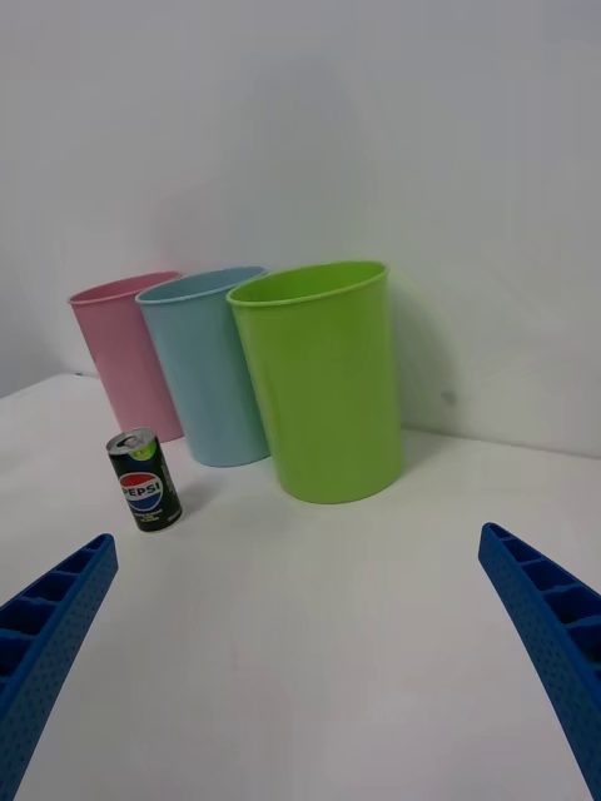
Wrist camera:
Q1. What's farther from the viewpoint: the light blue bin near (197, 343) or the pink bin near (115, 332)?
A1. pink bin

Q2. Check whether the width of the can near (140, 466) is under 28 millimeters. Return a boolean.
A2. False

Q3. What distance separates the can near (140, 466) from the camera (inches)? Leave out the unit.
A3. 19.6

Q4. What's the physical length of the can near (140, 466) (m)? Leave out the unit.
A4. 0.111

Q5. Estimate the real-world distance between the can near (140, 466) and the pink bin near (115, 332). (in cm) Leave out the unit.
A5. 22.8

